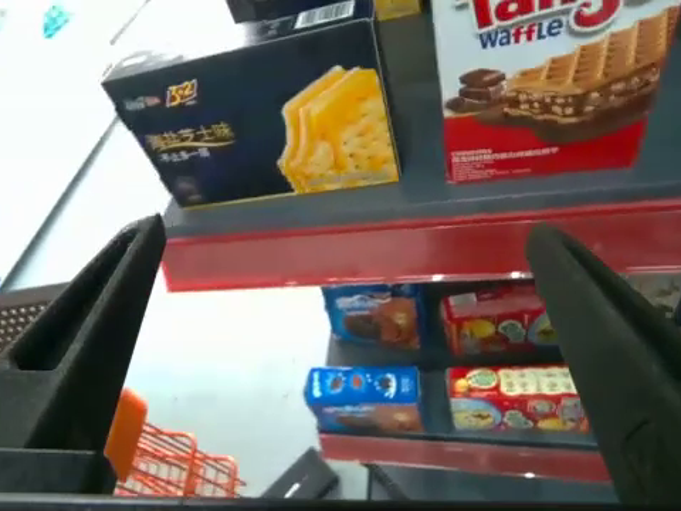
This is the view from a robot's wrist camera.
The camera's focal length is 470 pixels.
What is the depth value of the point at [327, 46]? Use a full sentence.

In this image, the depth of the point at [327, 46] is roughly 23.1 cm.

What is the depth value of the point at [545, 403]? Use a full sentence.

In this image, the depth of the point at [545, 403] is roughly 53.6 cm.

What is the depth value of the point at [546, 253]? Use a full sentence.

In this image, the depth of the point at [546, 253] is roughly 11.7 cm.

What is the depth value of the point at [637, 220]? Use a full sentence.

In this image, the depth of the point at [637, 220] is roughly 25.2 cm.

